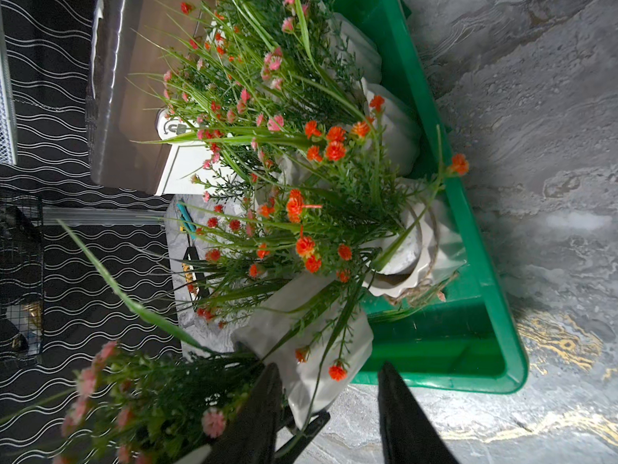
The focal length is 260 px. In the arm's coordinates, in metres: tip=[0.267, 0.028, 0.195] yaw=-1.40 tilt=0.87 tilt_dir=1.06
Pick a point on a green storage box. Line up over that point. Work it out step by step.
Green storage box: at (452, 347)
Spot straight below the gripper: (476, 299)
Error right in the picture: about -0.016 m
Error up in the picture: about -0.040 m
Picture right, in the arm's axes = (cos(yaw), sin(yaw)) = (cos(-1.40), sin(-1.40)) = (0.170, -0.985)
Picture up, in the arm's axes = (-sin(yaw), cos(yaw)) = (0.985, 0.170)
Move = error right * picture right + error up * picture up = -0.016 * (0.170, -0.985) + (-0.040) * (0.985, 0.170) = (-0.042, 0.009) m
Target = tip + move = (0.267, 0.028) + (-0.042, 0.009) = (0.225, 0.037) m
Distance to move = sqrt((-0.042)^2 + 0.009^2) = 0.043 m
Lined up to begin with (within 0.02 m)? 0.043 >= 0.02, so no
